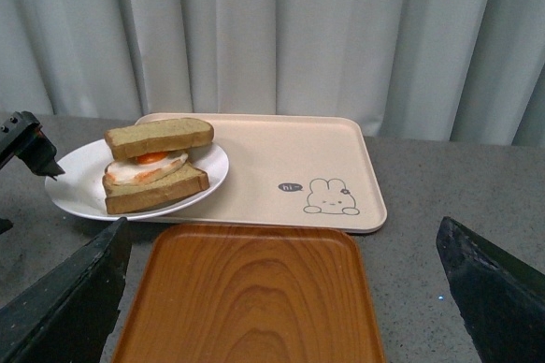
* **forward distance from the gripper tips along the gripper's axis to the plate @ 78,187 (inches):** 12.2
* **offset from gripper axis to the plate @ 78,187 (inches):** left by 8.9; down by 8.7
